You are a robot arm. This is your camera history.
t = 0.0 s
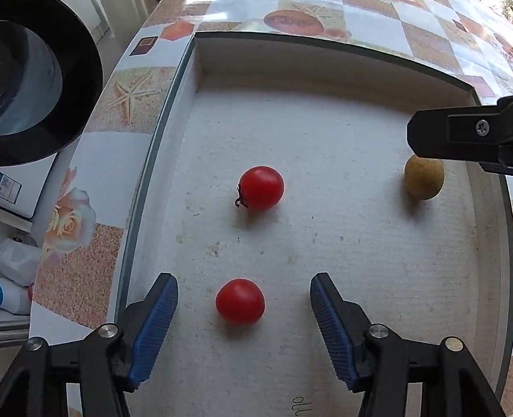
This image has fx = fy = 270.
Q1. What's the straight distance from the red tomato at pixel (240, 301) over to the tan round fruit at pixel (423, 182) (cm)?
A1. 11

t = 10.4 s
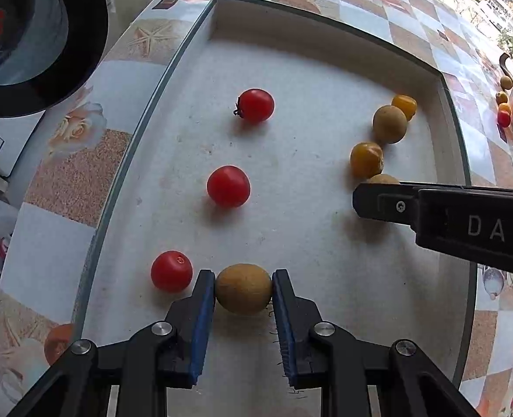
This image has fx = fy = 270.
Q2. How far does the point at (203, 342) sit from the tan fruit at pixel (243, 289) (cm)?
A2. 3

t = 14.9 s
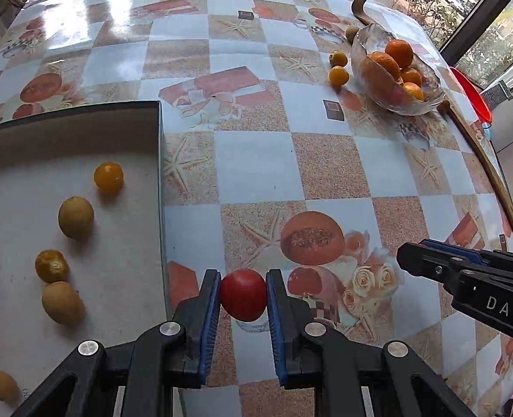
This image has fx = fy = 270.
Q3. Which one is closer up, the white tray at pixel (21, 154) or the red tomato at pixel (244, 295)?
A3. red tomato

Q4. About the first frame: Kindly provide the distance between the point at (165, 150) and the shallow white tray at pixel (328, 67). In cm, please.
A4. 12

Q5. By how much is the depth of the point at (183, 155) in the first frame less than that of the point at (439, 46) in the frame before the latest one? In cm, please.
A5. 11

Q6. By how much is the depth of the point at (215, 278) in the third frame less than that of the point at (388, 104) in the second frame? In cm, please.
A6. 8

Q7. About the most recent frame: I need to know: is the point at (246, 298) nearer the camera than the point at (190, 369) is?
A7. No

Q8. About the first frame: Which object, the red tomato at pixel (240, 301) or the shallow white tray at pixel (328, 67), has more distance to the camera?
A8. shallow white tray

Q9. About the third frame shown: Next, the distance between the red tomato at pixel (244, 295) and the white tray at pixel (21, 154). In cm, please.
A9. 22

